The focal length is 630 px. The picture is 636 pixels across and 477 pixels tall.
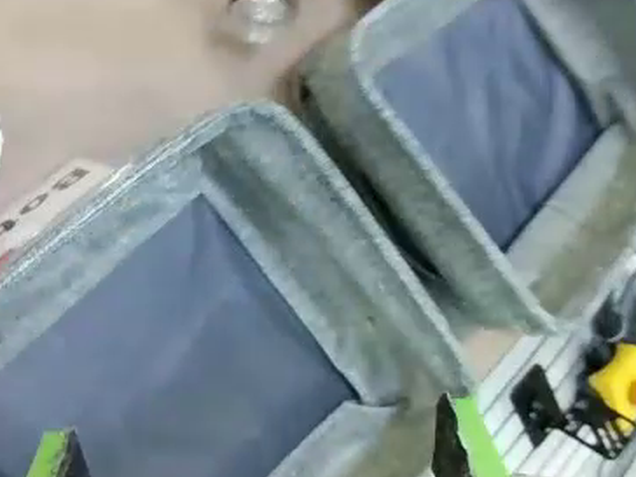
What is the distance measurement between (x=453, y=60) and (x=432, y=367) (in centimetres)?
24.2

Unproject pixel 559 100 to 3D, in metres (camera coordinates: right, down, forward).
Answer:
(0.216, -0.121, 0.526)

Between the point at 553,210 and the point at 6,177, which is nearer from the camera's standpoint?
the point at 6,177

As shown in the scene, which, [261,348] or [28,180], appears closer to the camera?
[28,180]

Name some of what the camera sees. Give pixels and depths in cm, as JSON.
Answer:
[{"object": "Bottle bin", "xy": [250, 140], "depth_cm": 32.9}]

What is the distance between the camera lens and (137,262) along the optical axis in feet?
1.13

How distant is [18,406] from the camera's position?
0.30 meters

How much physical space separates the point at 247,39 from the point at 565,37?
11.73 inches

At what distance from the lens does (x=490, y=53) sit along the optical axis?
0.49m

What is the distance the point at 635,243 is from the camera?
0.40 m

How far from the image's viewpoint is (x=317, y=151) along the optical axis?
0.32 metres

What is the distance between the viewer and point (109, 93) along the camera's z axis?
1.149 feet

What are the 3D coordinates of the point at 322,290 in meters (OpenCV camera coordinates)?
(0.003, 0.032, 0.385)

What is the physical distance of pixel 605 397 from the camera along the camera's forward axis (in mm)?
671

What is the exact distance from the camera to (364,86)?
33.1 centimetres

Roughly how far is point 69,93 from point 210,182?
3.87 inches

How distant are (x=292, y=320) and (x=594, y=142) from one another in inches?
13.41

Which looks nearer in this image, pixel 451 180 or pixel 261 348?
pixel 261 348
